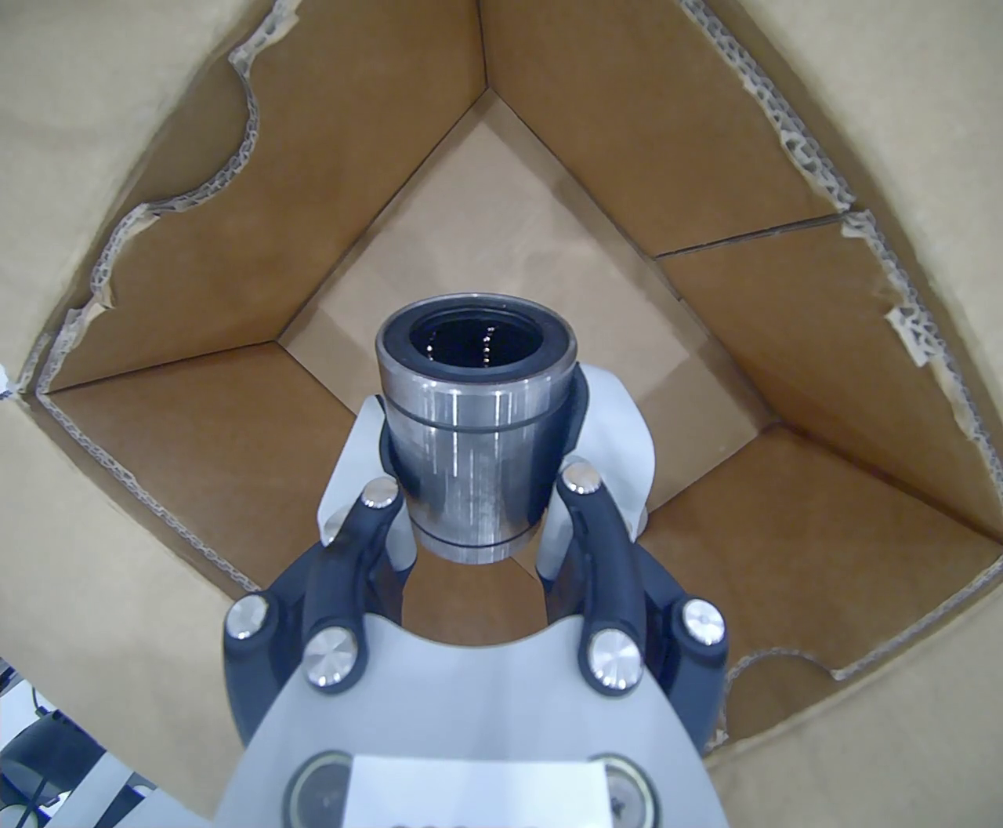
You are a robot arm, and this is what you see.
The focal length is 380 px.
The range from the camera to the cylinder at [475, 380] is 8 centimetres.
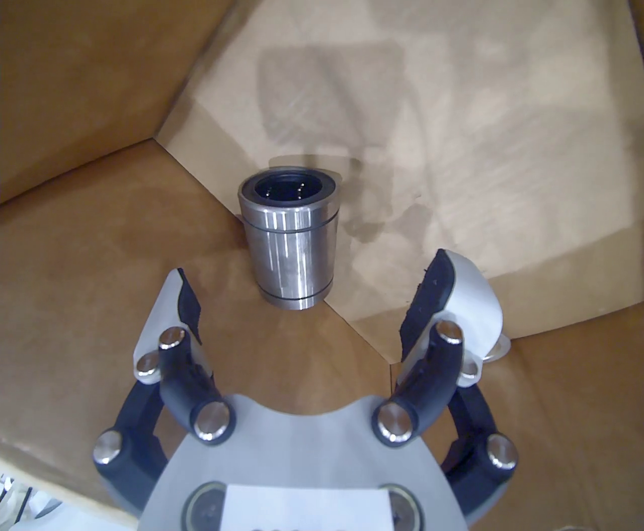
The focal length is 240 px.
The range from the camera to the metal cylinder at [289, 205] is 11 centimetres.
